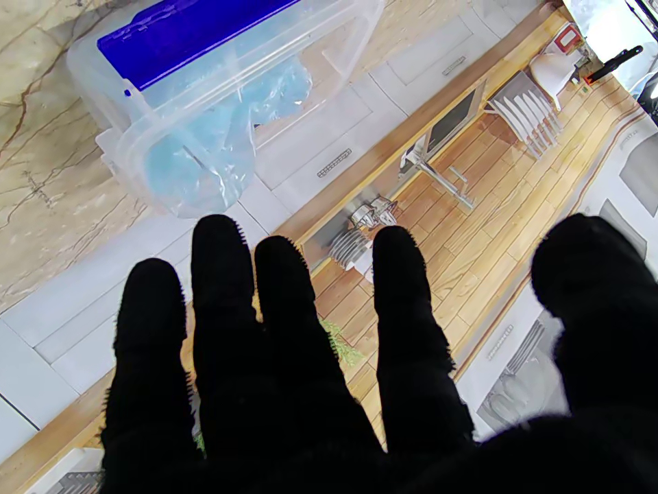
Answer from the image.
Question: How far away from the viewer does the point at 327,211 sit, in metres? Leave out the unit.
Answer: 0.609

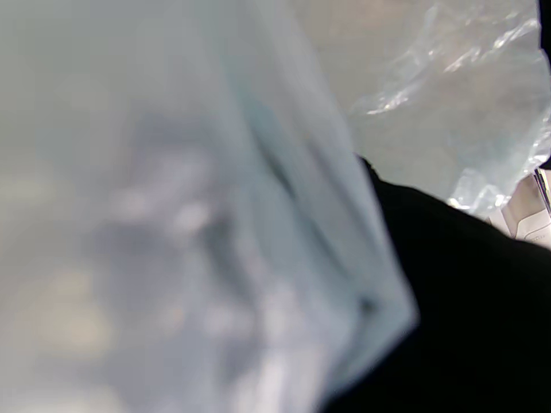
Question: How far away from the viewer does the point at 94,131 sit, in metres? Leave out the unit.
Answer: 0.081

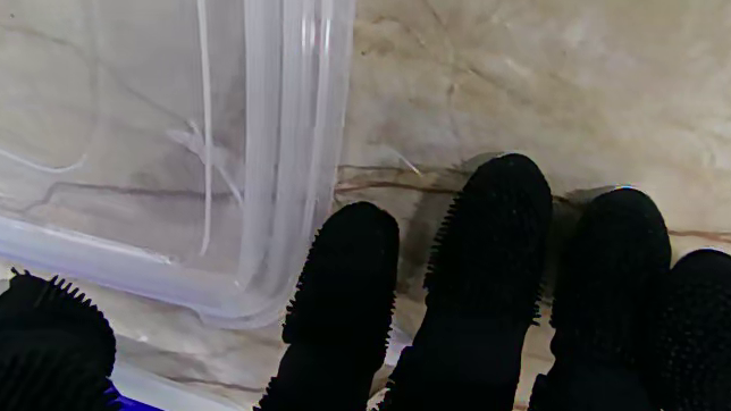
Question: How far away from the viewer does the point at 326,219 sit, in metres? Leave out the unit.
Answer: 0.121

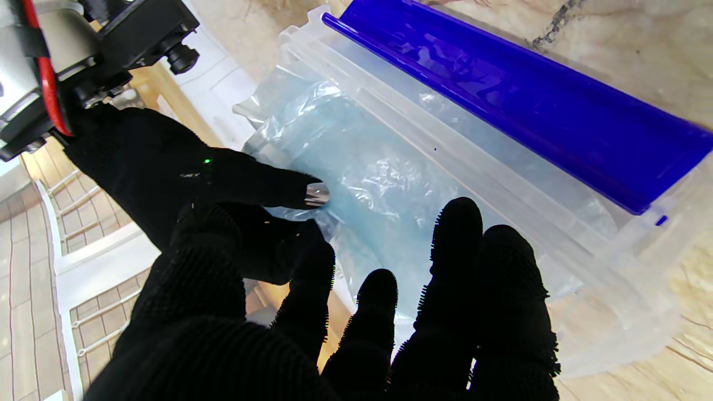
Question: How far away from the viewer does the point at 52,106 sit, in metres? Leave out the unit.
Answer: 0.130

